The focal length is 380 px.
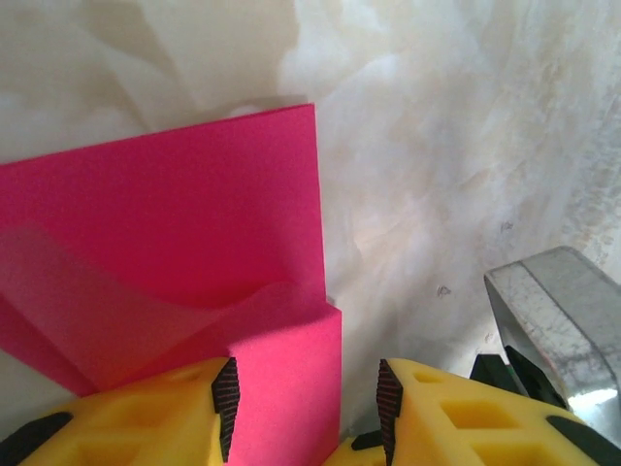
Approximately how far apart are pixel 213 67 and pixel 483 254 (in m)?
0.150

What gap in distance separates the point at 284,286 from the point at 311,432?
57 millimetres

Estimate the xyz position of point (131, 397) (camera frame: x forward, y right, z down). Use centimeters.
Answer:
(7.0, -3.2, 3.0)

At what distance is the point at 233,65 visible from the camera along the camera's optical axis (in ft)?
0.234

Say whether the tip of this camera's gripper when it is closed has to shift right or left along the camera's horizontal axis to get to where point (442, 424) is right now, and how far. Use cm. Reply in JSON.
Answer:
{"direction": "right", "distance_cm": 2.2}

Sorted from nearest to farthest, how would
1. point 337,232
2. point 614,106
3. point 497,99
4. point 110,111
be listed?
point 110,111
point 337,232
point 497,99
point 614,106

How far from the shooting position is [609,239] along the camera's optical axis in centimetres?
36.1

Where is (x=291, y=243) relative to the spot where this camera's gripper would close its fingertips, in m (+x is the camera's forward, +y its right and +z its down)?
(0.000, -0.004, -0.033)

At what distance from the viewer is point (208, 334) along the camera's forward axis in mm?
85

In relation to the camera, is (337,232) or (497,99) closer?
(337,232)

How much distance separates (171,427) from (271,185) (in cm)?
5.0

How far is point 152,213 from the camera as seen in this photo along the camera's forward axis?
2.74 inches

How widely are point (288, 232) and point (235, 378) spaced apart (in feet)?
0.123

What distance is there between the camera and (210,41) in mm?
67

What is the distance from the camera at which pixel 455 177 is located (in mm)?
137

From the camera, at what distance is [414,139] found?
115mm

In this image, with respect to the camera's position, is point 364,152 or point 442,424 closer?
point 442,424

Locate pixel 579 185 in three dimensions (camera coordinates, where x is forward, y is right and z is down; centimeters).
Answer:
(24.2, 17.7, -3.2)

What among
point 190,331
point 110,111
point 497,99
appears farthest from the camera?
point 497,99

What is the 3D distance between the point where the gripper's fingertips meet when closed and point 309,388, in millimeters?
23

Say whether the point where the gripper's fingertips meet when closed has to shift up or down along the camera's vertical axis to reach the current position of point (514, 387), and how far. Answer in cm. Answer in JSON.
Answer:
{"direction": "down", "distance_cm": 2.0}

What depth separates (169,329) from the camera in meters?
0.079

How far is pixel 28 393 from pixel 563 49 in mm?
217

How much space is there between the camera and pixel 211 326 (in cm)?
8.5

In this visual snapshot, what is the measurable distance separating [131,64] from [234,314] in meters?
0.055

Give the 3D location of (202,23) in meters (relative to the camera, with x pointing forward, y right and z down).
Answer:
(0.066, -0.018, -0.037)

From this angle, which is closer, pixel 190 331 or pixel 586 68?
pixel 190 331
